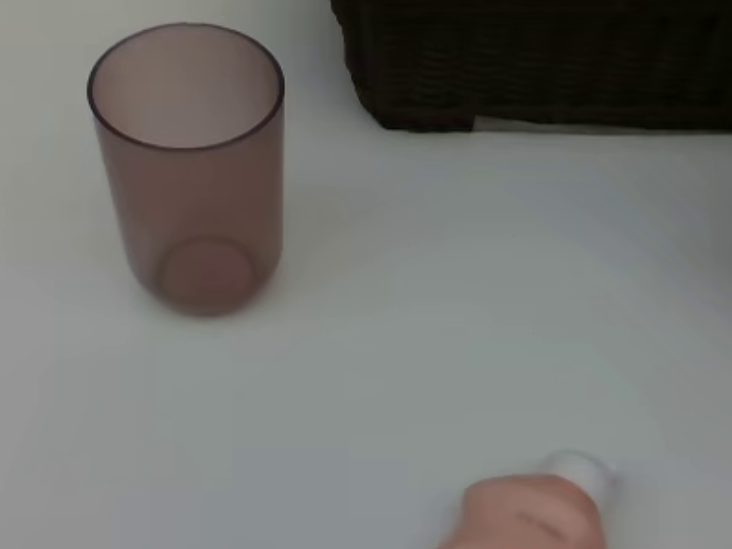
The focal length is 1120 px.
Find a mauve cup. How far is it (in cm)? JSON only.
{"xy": [187, 97], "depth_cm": 43.8}
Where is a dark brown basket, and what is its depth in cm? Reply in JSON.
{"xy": [729, 26], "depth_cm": 47.3}
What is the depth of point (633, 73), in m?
0.497
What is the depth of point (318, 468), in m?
0.426
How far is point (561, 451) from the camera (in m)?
0.411
